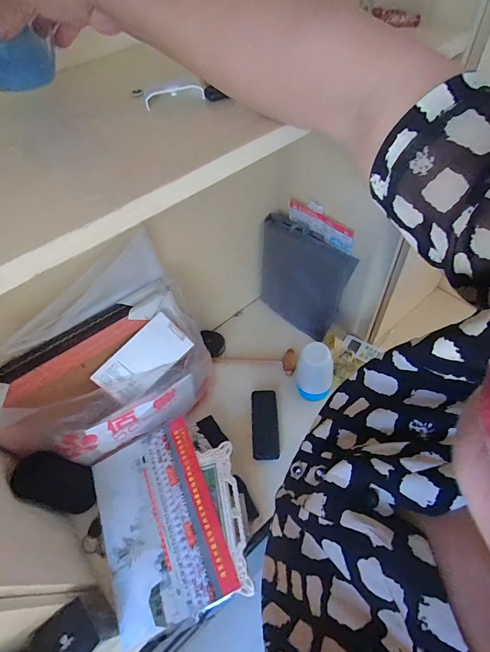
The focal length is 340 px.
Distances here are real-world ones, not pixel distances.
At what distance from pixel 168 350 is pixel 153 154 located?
1.198 ft

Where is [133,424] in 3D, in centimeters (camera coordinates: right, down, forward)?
(-21.4, 19.0, 66.6)

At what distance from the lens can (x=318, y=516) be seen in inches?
8.68

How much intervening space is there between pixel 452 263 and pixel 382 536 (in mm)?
171

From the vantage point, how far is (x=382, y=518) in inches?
8.18

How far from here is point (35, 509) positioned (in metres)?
0.594

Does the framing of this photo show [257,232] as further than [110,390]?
Yes

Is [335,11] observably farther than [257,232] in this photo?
No

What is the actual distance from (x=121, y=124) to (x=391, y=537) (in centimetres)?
42.1

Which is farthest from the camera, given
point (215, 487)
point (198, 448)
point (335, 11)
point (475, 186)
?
point (198, 448)

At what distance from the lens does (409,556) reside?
18.3 cm

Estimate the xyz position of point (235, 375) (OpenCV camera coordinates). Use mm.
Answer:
(-22, 118, 828)

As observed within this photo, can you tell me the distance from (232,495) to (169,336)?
30.5 cm

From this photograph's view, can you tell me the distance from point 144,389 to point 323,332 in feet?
1.583

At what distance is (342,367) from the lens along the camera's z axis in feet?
2.522

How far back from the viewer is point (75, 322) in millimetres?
612

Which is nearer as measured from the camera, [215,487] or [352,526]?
[352,526]

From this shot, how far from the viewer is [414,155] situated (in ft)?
0.656

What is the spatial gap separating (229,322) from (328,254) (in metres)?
0.331

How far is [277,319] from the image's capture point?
0.927m

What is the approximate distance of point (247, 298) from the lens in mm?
957

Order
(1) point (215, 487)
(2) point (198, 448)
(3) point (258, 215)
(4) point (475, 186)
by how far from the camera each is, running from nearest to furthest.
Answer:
(4) point (475, 186) → (1) point (215, 487) → (2) point (198, 448) → (3) point (258, 215)

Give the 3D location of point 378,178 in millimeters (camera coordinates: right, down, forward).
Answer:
(90, -100, 229)
